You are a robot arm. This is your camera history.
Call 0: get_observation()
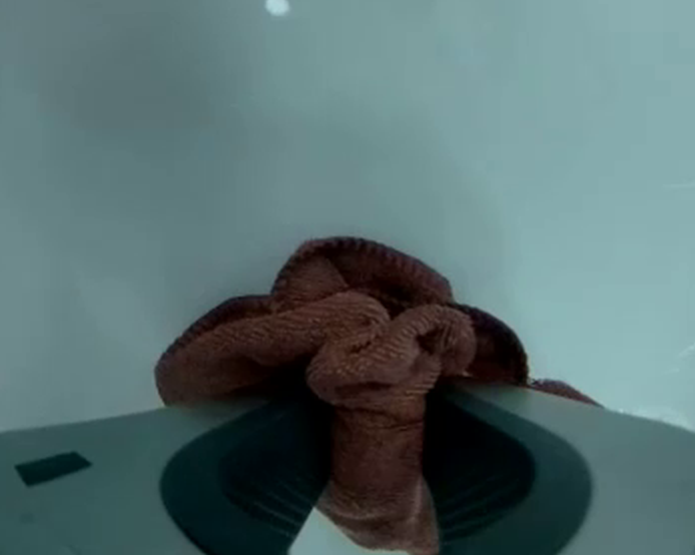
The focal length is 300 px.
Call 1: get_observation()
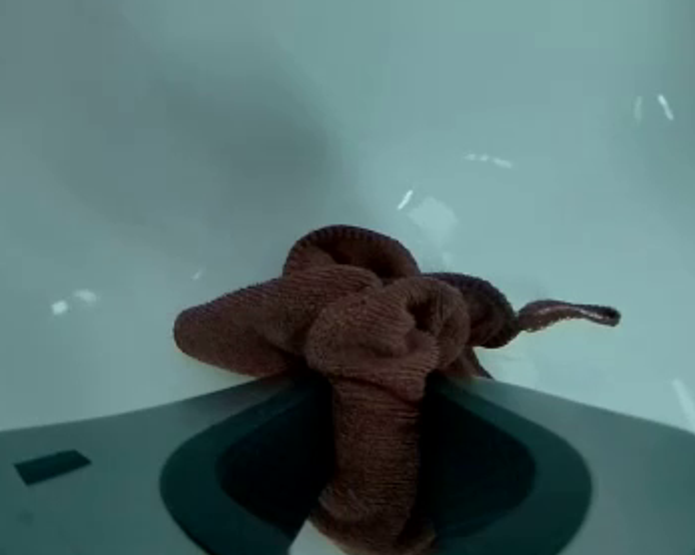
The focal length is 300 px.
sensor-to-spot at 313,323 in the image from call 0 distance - 9 cm.
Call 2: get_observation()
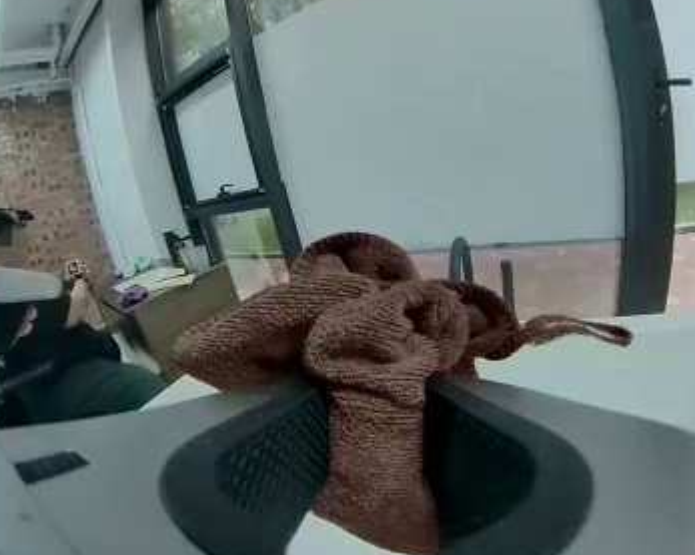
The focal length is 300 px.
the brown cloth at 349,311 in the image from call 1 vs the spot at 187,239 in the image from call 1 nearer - The brown cloth at 349,311 in the image from call 1.
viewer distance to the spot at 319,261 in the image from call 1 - 11 cm.
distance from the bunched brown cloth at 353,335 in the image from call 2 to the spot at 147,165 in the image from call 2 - 222 cm.
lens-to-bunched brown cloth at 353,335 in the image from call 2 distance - 9 cm.
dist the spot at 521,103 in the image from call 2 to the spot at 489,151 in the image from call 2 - 21 cm.
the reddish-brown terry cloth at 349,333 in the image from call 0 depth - 9 cm.
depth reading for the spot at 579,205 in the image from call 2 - 88 cm.
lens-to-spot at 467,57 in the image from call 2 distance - 84 cm.
